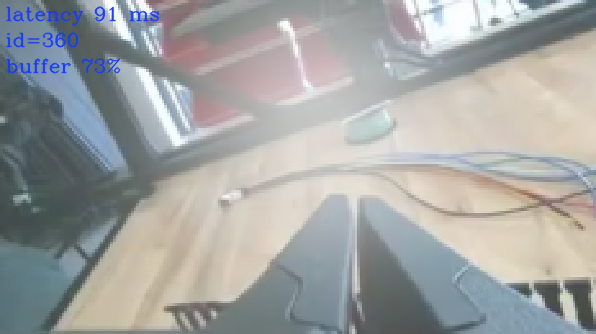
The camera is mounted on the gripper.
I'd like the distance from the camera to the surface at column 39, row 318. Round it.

Estimated at 53 cm.

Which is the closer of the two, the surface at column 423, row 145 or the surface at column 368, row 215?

I'd say the surface at column 368, row 215.

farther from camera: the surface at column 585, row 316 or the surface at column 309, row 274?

Farther: the surface at column 585, row 316

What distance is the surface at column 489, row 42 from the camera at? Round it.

Looks like 72 cm.

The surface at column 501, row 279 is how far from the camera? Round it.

Depth: 35 cm.

